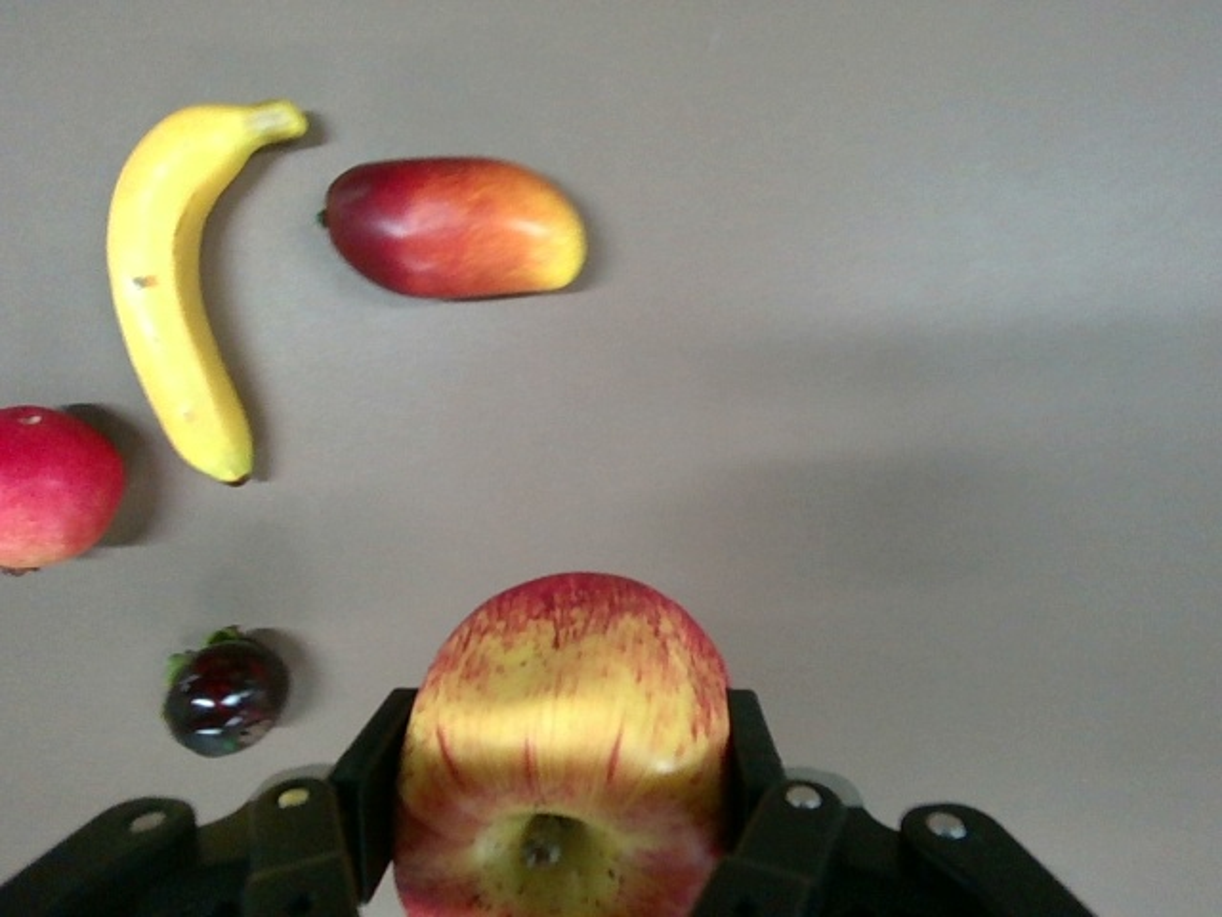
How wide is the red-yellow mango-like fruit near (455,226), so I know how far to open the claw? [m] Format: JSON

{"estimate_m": 0.063}

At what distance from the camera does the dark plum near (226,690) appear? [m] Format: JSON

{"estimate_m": 0.383}

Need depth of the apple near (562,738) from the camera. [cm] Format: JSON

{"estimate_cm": 11.7}

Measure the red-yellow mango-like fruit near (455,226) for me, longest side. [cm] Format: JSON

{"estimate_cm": 11.9}

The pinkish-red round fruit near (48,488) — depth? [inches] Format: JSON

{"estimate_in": 13.7}

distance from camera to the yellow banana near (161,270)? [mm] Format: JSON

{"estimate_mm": 354}

